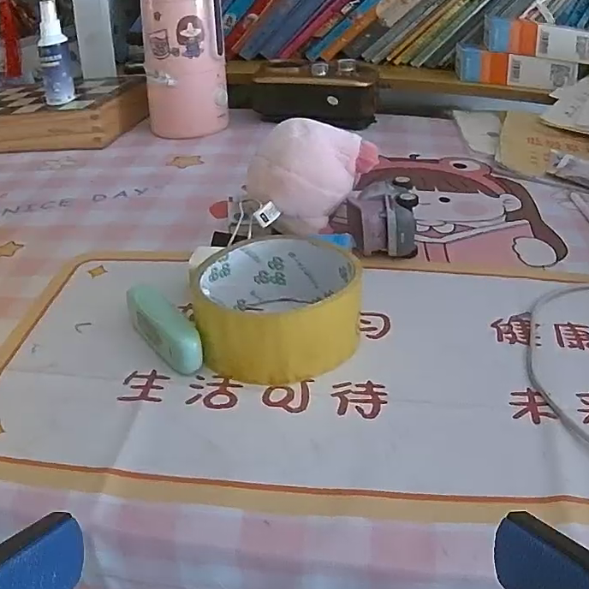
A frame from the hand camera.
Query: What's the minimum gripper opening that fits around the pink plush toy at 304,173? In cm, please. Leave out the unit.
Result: 6.8
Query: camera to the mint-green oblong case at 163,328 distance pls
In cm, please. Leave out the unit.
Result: 33.0
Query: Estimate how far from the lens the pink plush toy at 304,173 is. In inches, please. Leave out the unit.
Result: 15.6
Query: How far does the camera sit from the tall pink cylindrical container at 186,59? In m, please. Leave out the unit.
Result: 0.586
